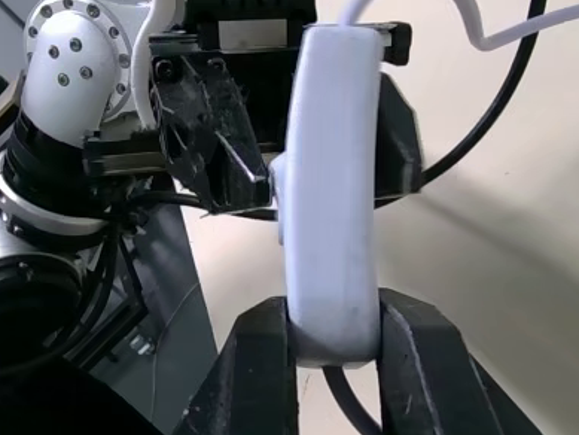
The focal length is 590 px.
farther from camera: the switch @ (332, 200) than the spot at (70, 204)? nope
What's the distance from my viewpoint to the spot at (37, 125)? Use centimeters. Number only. 27.1
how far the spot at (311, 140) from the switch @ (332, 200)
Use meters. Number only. 0.010
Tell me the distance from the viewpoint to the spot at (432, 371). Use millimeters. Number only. 69
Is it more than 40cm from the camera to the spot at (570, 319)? nope
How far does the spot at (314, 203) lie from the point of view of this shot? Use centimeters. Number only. 8.9
